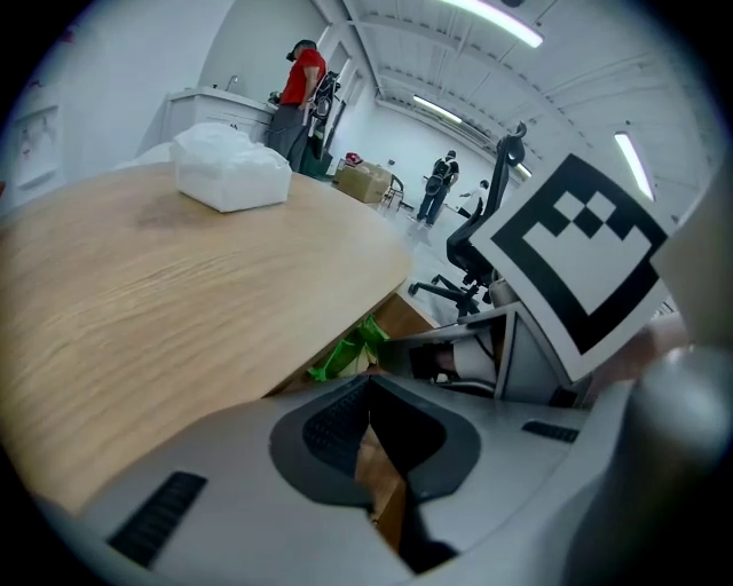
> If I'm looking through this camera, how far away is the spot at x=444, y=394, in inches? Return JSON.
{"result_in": 2.8}
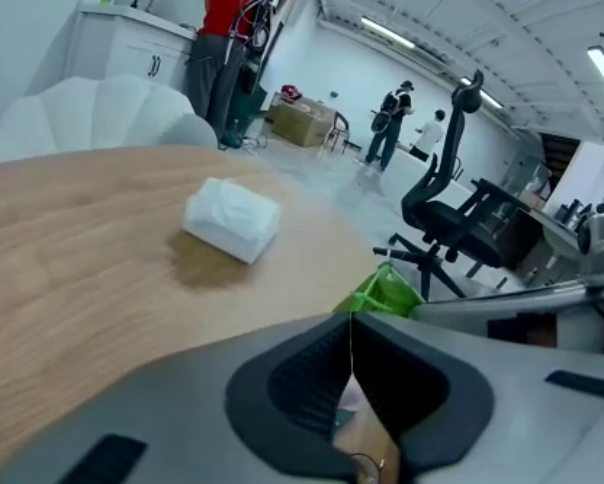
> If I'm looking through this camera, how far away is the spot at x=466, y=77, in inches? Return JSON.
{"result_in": 109.2}
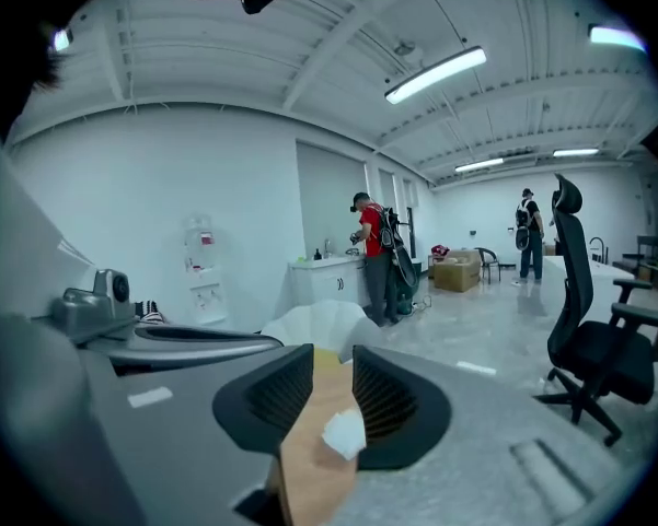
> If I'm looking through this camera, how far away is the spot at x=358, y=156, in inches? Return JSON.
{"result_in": 102.2}
